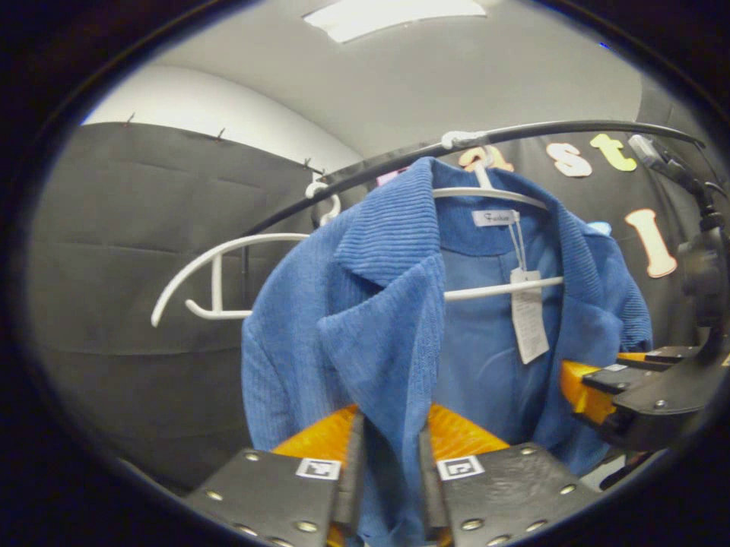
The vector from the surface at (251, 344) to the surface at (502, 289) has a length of 193 mm.
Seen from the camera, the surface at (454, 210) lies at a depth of 195 mm.
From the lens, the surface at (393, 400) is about 107 mm away.
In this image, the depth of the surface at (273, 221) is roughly 400 mm.
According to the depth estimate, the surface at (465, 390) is 174 mm from the camera.
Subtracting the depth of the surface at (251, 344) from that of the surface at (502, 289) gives 36 mm.
